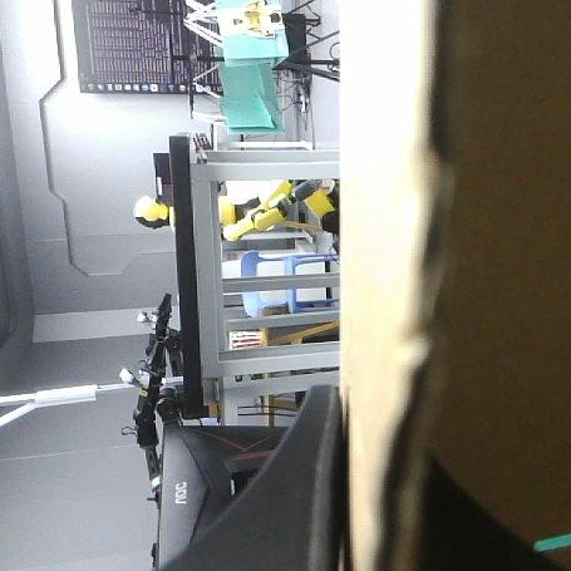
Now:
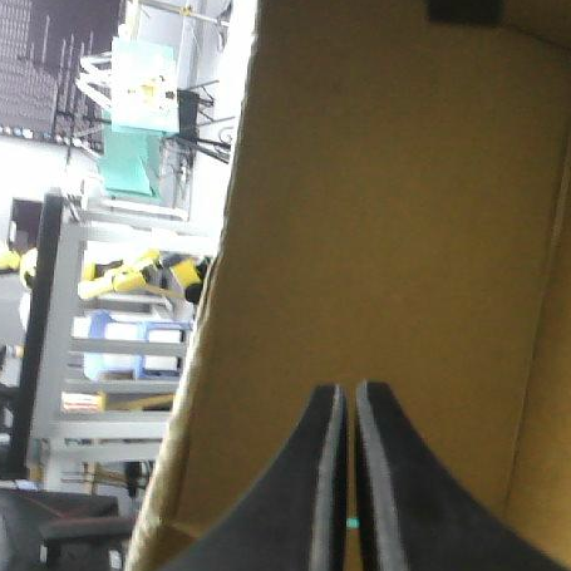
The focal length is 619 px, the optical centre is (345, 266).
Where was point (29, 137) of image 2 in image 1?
[155, 90]
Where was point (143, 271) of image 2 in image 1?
[279, 206]
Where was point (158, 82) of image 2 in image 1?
[262, 6]
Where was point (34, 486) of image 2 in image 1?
[216, 422]
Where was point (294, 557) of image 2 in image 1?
on the gripper
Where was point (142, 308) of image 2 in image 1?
[285, 244]
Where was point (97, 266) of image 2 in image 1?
[236, 207]
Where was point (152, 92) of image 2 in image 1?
[257, 18]
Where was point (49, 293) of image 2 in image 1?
[192, 236]
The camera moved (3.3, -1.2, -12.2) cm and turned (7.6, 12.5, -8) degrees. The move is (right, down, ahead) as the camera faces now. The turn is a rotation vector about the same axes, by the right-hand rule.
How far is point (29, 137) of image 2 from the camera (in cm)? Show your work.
In image 1: (155, 90)
Lens distortion: small
Without the rotation = (155, 90) rotated by (-7.6, -12.5, 8) degrees = (27, 129)
Shift in y = 129 − 137 = -8 px, too small to triangulate
Depth by eye ≈ 416.0 cm
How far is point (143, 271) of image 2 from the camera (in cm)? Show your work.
In image 1: (279, 206)
Lens distortion: small
Without the rotation = (279, 206) rotated by (-7.6, -12.5, 8) degrees = (142, 269)
Shift in y = 269 − 271 = -2 px, too small to triangulate
Depth by eye ≈ 326.8 cm
